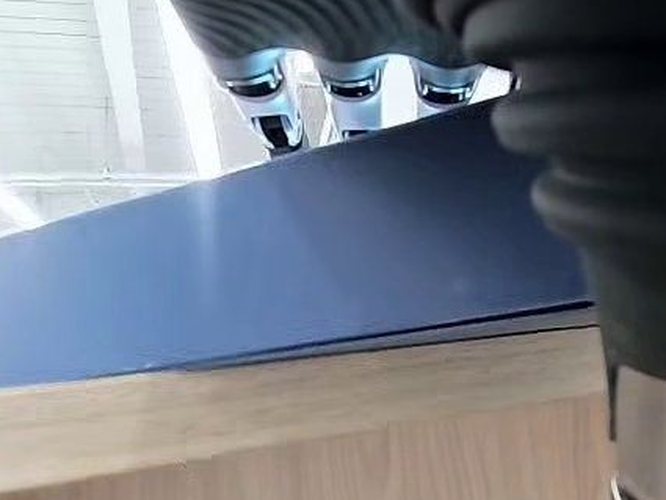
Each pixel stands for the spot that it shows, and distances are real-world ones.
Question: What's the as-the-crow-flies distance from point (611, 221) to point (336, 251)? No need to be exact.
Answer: approximately 56 millimetres

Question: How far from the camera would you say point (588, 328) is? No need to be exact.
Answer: approximately 106 millimetres

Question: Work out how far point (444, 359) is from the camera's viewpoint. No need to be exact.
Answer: approximately 111 millimetres

